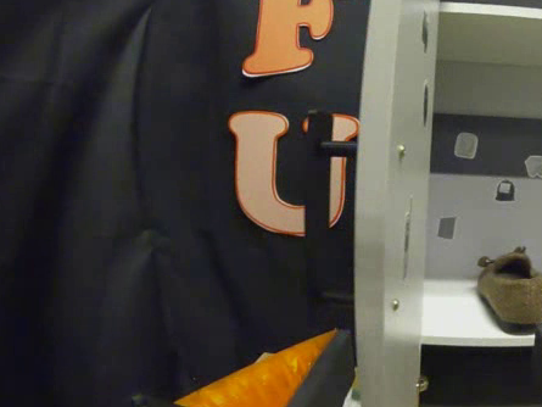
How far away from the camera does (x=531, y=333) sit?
15.09 inches

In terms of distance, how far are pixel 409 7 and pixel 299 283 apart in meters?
0.883

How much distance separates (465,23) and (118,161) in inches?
31.64

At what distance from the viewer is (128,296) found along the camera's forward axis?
90.0 cm

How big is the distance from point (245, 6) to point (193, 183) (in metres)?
0.538

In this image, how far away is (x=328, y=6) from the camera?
2.800 feet

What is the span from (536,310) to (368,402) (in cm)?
32.0

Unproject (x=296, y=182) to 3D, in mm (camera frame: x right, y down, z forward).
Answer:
(61, -57, 927)

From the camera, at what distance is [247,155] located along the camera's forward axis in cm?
96.2

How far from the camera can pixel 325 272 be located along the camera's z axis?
3.078 feet

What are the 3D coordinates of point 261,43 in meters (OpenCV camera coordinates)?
(-0.053, -0.447, 0.924)

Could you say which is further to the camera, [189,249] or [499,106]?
[189,249]

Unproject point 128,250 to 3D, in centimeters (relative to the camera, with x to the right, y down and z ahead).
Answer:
(-36.2, 13.3, 91.4)

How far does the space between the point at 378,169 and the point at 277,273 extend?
2.823 ft

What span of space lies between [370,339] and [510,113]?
2.029 feet

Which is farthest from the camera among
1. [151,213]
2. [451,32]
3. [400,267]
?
[151,213]

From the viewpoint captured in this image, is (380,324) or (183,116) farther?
(183,116)

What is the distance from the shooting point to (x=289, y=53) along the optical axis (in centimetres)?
89.7

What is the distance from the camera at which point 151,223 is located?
96.6 cm

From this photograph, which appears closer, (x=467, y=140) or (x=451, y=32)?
(x=451, y=32)

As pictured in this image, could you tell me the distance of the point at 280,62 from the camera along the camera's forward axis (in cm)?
90.7

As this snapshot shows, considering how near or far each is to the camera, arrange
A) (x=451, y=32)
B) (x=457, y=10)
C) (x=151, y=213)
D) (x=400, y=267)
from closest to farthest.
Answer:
(x=400, y=267) < (x=457, y=10) < (x=451, y=32) < (x=151, y=213)

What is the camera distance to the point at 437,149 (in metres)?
0.658
